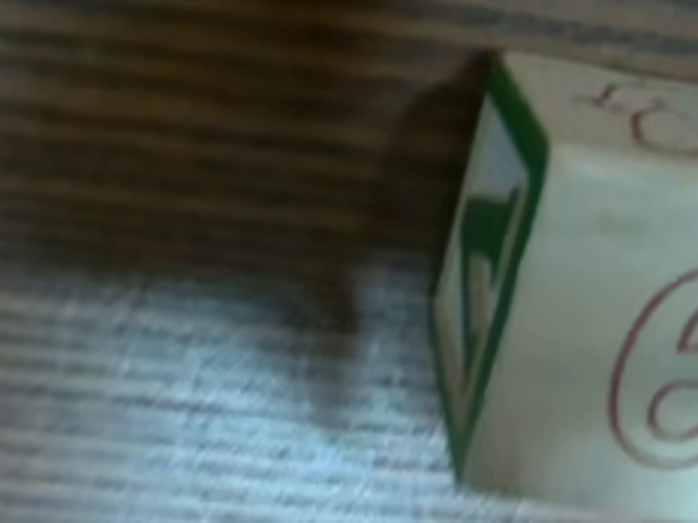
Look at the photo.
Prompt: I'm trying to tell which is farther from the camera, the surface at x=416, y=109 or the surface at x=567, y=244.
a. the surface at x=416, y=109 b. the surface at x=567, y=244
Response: a

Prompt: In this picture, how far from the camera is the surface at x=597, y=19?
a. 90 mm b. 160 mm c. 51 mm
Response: a

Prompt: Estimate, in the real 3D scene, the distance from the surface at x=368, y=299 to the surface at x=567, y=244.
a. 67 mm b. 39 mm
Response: b

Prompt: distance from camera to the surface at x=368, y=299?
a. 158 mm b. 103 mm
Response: b

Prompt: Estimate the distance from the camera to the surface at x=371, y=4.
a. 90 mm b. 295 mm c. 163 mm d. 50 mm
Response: a

